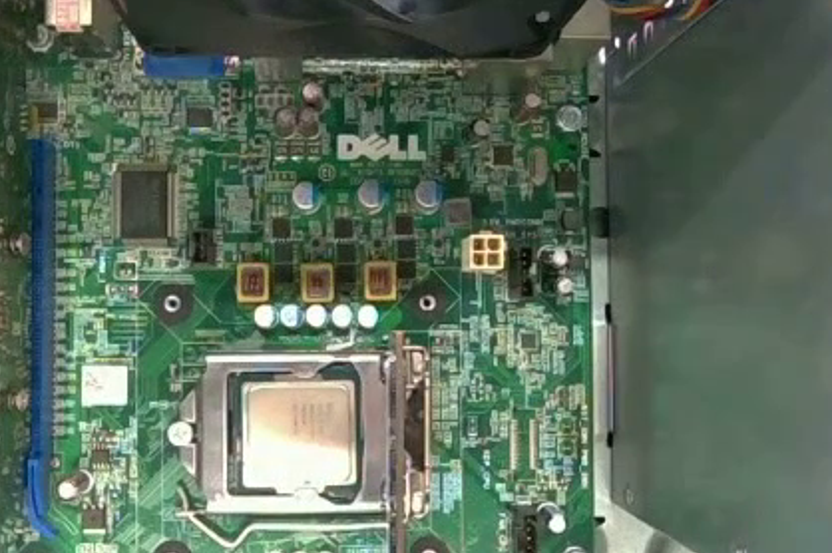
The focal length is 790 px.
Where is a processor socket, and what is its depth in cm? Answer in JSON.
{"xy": [291, 426], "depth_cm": 22.7}
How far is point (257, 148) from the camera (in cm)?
23.4
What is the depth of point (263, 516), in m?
0.230
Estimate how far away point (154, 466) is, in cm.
23.0
